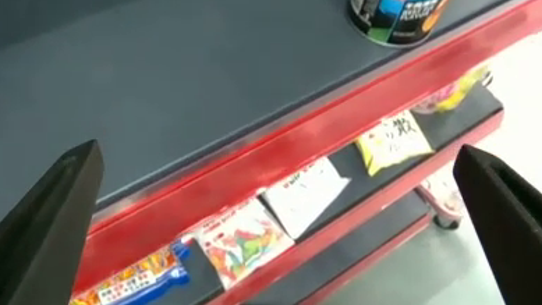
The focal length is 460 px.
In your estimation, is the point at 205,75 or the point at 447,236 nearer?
the point at 205,75

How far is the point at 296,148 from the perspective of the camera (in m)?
0.310

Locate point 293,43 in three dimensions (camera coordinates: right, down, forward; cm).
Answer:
(1.6, -7.7, 33.2)

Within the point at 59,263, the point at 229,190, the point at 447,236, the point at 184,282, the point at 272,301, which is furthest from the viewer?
the point at 447,236

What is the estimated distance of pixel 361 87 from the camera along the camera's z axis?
0.324m

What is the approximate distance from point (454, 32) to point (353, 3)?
0.082 m

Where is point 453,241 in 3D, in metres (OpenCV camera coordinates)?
(0.538, 0.266, 1.363)

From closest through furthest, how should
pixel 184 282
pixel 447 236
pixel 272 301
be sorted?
1. pixel 184 282
2. pixel 272 301
3. pixel 447 236

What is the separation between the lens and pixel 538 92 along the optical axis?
889mm

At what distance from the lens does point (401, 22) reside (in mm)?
326

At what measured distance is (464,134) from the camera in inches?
33.87

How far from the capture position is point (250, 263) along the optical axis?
0.659 m

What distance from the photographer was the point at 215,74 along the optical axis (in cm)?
30.9

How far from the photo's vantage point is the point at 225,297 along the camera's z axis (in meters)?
0.643

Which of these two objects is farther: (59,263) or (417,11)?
(417,11)

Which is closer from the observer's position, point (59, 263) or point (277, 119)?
point (59, 263)

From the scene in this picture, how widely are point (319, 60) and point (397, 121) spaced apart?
51.9cm

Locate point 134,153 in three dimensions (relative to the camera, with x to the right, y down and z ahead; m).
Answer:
(-0.081, 0.001, 0.269)

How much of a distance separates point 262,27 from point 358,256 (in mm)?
902

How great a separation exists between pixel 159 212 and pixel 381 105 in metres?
0.180

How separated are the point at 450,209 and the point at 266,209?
733 mm

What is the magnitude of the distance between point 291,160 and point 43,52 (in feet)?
0.598

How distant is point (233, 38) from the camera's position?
328mm
